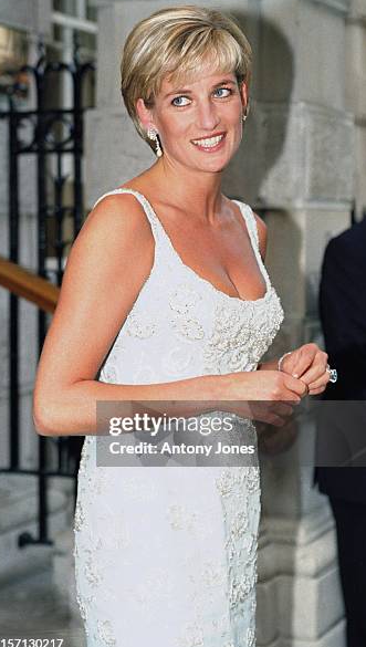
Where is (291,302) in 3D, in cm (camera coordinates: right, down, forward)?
(40, -8, 392)

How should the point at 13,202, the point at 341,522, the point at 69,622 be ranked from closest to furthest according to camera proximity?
1. the point at 341,522
2. the point at 69,622
3. the point at 13,202

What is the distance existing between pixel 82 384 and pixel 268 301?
1.86 feet

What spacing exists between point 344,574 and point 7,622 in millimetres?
1616

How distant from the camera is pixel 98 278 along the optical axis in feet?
6.71

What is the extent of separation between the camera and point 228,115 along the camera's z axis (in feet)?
7.40

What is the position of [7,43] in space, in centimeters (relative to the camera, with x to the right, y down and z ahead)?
(-94, -149, 563)

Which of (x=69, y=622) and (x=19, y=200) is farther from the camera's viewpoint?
(x=19, y=200)

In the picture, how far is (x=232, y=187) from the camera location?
12.6 feet

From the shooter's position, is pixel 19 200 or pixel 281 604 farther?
pixel 19 200

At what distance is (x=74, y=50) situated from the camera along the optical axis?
4.86m

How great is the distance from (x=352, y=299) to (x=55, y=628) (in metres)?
1.94

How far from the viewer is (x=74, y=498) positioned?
4709 mm

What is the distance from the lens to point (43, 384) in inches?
80.6

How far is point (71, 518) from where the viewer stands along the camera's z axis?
4.82 metres

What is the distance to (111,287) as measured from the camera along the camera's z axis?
206 centimetres

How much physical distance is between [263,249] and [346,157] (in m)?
1.63

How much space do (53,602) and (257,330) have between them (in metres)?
2.58

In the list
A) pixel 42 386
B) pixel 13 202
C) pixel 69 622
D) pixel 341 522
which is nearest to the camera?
pixel 42 386

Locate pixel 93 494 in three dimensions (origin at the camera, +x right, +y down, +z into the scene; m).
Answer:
(-0.20, 0.38, 2.34)

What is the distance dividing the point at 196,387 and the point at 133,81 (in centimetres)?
66

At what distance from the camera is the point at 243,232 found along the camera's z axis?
104 inches

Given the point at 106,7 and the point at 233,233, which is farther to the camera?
the point at 106,7
